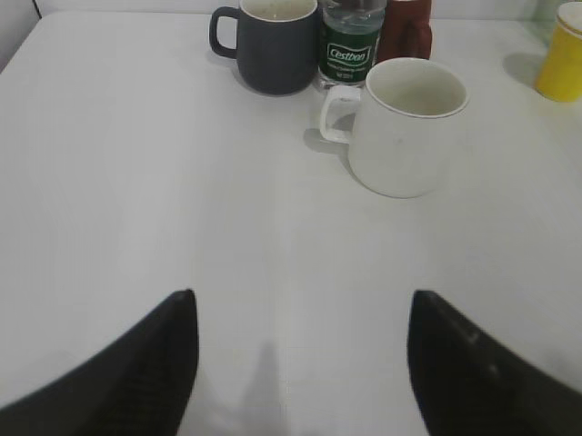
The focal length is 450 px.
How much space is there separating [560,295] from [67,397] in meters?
0.351

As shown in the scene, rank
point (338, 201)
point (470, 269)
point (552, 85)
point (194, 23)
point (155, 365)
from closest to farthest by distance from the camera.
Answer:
point (155, 365), point (470, 269), point (338, 201), point (552, 85), point (194, 23)

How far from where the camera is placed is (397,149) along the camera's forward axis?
35.4 cm

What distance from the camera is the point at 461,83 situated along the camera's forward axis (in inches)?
13.99

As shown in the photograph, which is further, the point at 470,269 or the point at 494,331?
the point at 470,269

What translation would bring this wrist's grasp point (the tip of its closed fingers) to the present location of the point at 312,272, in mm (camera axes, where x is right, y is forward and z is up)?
(14, 217, -22)

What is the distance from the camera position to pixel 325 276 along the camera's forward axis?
13.22 inches

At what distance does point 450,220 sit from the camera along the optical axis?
0.376 metres

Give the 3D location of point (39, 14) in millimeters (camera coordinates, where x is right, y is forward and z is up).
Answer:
(-337, 604, 252)

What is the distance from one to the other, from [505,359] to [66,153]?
0.420m

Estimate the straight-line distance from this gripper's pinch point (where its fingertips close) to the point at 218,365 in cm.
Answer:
19.1

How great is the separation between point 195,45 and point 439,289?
1.330 ft

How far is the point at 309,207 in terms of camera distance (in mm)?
380

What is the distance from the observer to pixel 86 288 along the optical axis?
0.324 m

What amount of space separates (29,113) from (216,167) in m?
0.207

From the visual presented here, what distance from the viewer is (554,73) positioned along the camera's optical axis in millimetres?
478

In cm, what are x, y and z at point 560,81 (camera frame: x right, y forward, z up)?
(28.5, 47.8, 12.8)

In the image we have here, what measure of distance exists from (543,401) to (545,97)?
1.683 ft

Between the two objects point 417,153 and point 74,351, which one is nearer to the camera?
point 74,351

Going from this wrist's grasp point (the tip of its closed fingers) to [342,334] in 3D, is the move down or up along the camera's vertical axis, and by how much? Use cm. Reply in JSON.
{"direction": "down", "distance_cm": 5.9}

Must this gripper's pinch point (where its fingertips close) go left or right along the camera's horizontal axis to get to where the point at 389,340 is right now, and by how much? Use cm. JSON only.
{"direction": "right", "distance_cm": 6.4}

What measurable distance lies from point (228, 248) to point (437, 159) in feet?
0.604

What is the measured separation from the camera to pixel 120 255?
343 mm

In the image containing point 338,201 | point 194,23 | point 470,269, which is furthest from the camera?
point 194,23

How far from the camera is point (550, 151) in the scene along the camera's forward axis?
0.438 m

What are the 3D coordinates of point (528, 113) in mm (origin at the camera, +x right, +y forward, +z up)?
(251, 478, 94)
